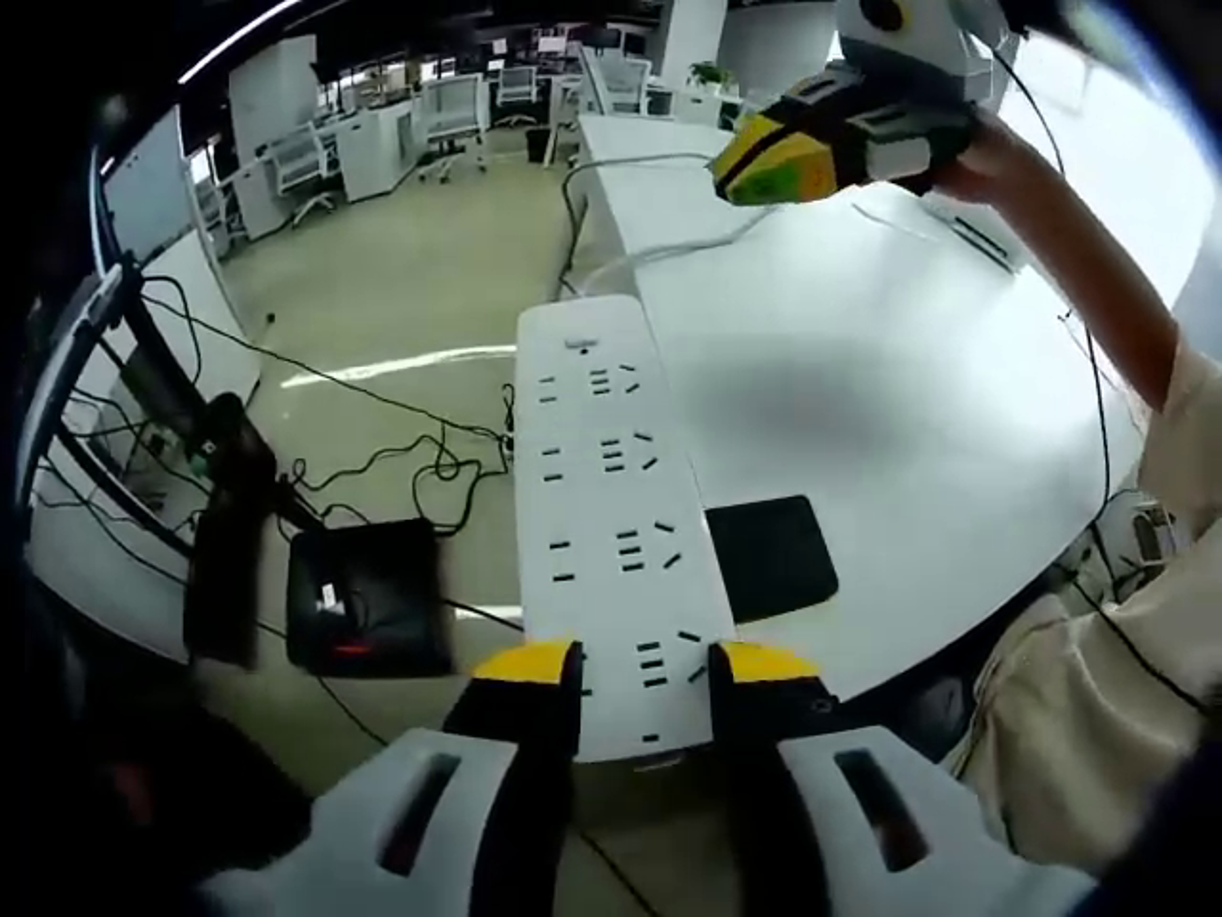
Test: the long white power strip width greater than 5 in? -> no
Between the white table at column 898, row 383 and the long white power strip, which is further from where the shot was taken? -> white table
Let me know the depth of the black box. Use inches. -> 27.9
